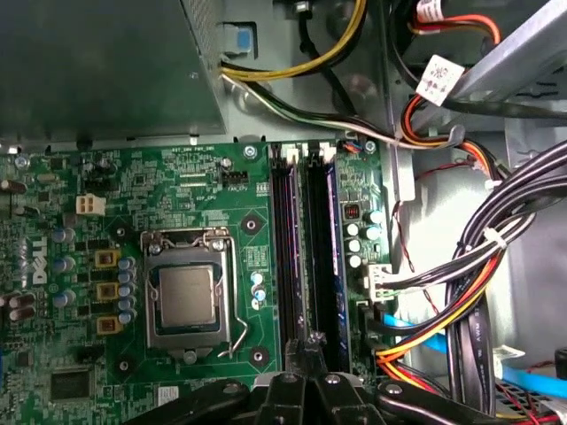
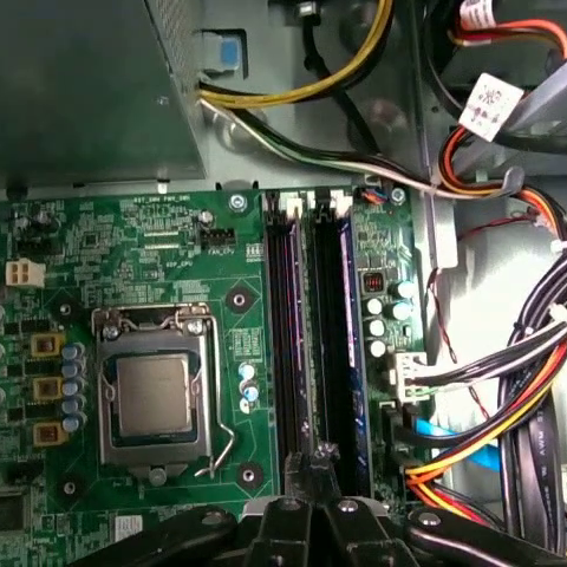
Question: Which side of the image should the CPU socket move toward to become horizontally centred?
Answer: Right.

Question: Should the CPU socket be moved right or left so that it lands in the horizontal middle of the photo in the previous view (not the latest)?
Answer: Right.

